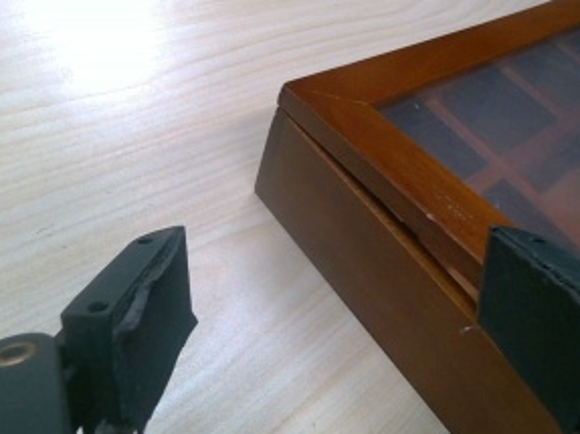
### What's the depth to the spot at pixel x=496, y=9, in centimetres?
approximately 39.1 cm

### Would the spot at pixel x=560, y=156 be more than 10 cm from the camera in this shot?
yep

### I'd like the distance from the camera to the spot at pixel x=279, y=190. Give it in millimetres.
approximately 187 mm

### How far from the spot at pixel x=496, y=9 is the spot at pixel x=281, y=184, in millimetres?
approximately 327 mm

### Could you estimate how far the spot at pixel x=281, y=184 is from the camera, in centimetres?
approximately 18.5 cm

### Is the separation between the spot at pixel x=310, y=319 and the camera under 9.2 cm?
nope

